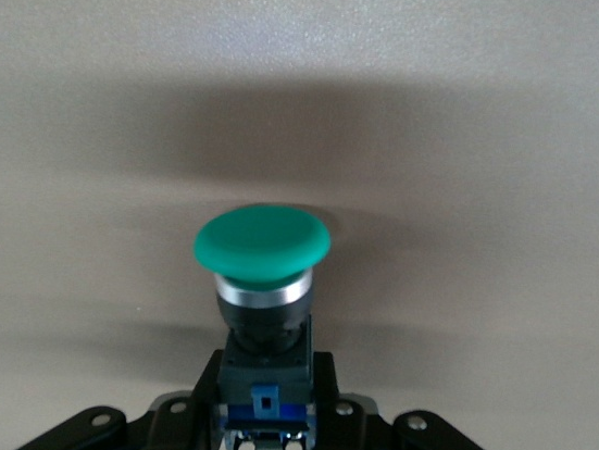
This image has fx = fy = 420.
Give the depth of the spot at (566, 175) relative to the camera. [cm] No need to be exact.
14
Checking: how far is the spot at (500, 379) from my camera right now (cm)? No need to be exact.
16
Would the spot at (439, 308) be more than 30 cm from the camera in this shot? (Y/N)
N
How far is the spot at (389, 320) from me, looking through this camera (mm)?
157
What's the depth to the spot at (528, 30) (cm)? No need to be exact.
12
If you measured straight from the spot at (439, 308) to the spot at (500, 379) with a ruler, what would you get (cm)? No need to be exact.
4
